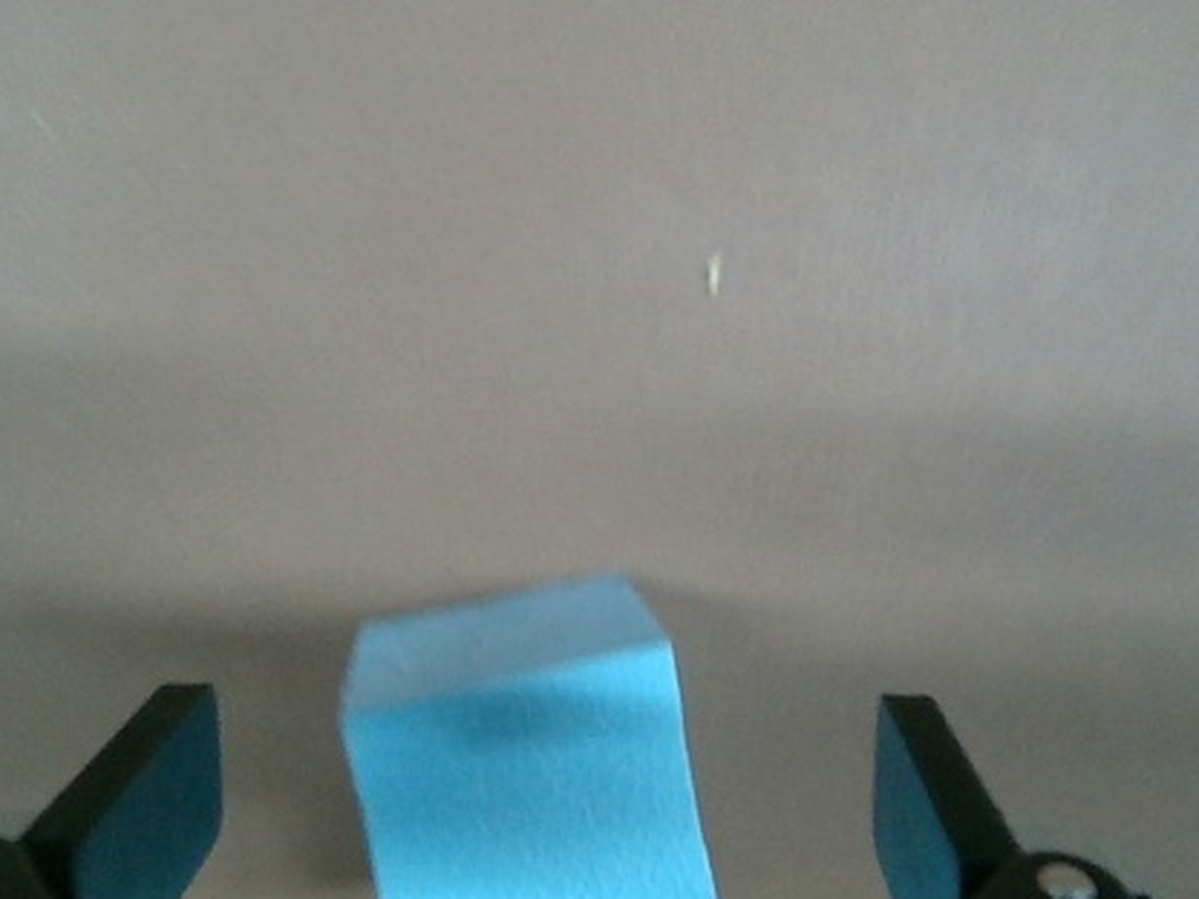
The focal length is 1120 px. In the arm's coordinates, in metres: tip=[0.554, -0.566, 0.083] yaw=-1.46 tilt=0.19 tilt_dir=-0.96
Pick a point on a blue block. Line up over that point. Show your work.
Blue block: at (531, 796)
Where the gripper would land: (538, 716)
Offset right in the image ≈ 0.000 m
Offset up in the image ≈ -0.013 m
Image right, in the arm's axes = (cos(yaw), sin(yaw)) = (cos(-1.46), sin(-1.46)) = (0.111, -0.994)
Image up, in the arm's axes = (-sin(yaw), cos(yaw)) = (0.994, 0.111)
Move = offset right × image right + offset up × image up = 0.000 × (0.111, -0.994) + (-0.013) × (0.994, 0.111) = (-0.013, -0.001) m
Target = tip + move = (0.554, -0.566) + (-0.013, -0.001) = (0.541, -0.567) m
Length of the move = √((-0.013)² + (-0.001)²) = 0.013 m
Lined up to begin with (within 0.02 m)? 0.013 < 0.02, so yes
